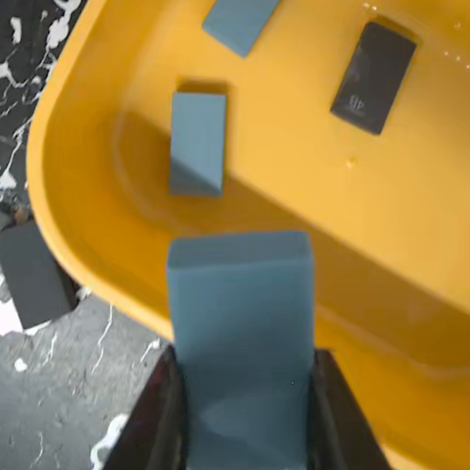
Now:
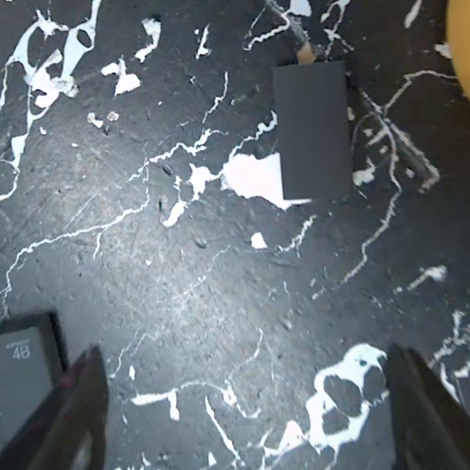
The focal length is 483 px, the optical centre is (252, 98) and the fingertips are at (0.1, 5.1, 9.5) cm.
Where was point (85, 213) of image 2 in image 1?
out of view
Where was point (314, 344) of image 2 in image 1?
[83, 429]
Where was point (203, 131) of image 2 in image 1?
out of view
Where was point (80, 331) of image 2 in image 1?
out of view
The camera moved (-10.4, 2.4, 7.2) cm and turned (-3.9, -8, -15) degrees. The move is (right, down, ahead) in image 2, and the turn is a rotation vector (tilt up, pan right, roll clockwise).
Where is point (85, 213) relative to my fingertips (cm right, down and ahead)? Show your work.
Match in image 1: out of view, so can't triangulate
Depth by eye ≈ 18.6 cm
Right of the camera ≈ -6.4 cm
Down from the camera ≈ 4.1 cm
From the fingertips = (right, down, depth) − fingertips = (-6.4, 4.1, 18.6) − (0.1, 5.1, 9.5) = (-6.5, -1.0, 9.1) cm
Between the fingers? no
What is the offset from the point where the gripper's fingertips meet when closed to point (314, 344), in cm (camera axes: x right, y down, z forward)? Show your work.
Match in image 1: (83, 429)
Lens distortion: small
With the camera's turn undone = (83, 429) rotated by (3.9, 8, 15) degrees = (92, 328)
Shift in x = 92 − 314 = -222 px
Pixels from centre = 92 − 252 = -160 px
Depth = (focal length × move right − pixels from centre × move ahead) / shift = (483 × (-10.4) − (-160) × 7.2) / (-222) = (-5023.2 − (-1152)) / (-222) = -3871.2 / (-222) = 17.4 cm
Right of the camera ≈ 2.2 cm
Down from the camera ≈ 8.2 cm
From the fingertips = (right, down, depth) − fingertips = (2.2, 8.2, 17.4) − (0.1, 5.1, 9.5) = (2.1, 3.1, 7.9) cm
Between the fingers? no
